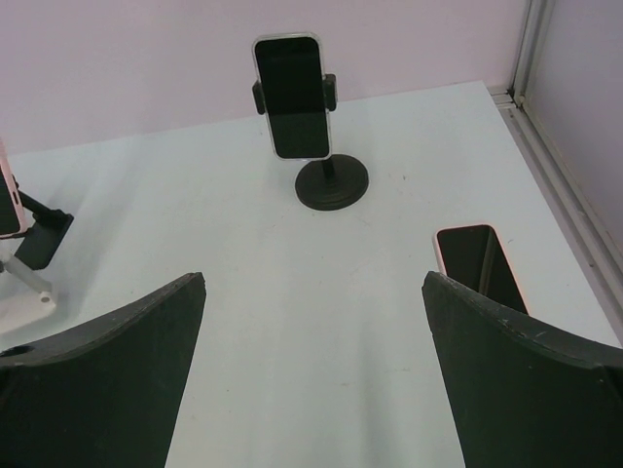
depth of pixel (341,104)	0.713 meters
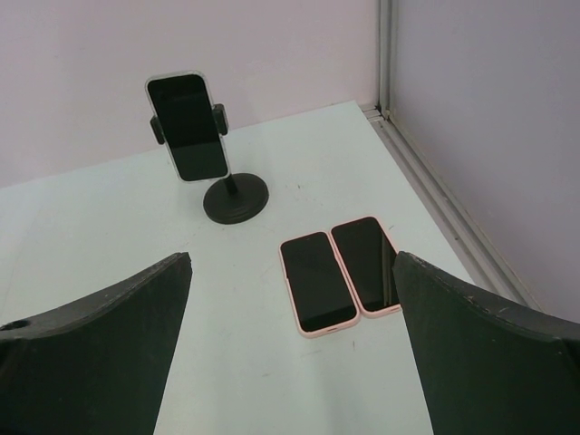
depth of pixel (348,320)	0.413 meters
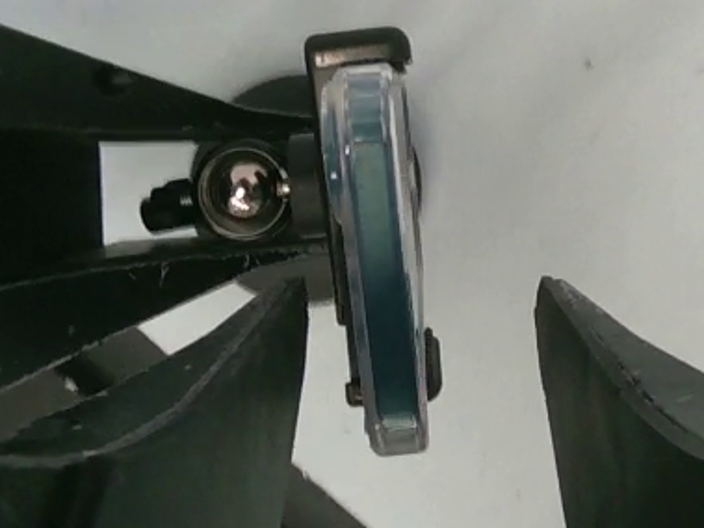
depth of pixel (461,99)	0.354 meters
